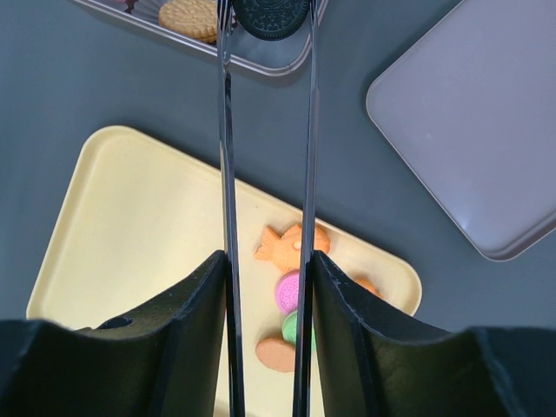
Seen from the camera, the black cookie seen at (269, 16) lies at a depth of 6.4 inches.
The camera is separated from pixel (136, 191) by 11.4 inches.
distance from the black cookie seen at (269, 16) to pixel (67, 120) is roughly 8.2 inches
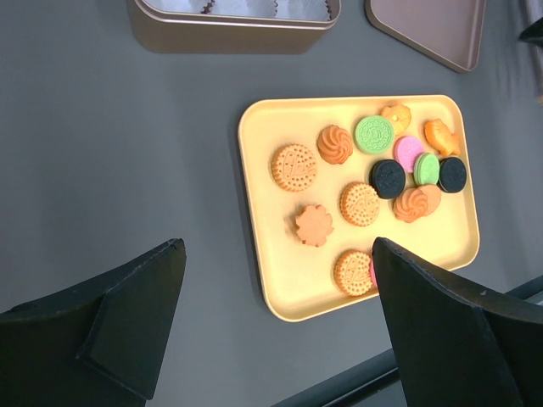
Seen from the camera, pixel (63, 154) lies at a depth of 10.4 inches.
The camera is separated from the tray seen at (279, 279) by 13.1 inches.
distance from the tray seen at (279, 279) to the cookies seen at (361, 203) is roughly 4.8 inches
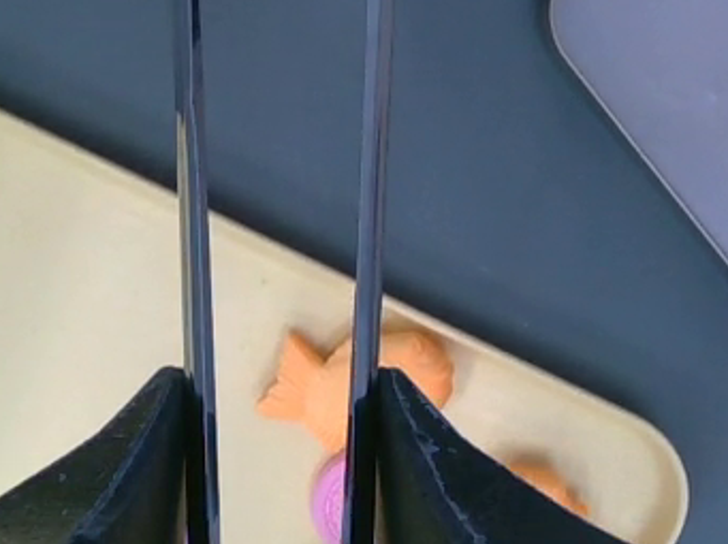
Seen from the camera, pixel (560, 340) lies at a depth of 11.1 inches.
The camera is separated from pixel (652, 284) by 11.0 inches.
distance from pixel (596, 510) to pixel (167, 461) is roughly 8.7 inches
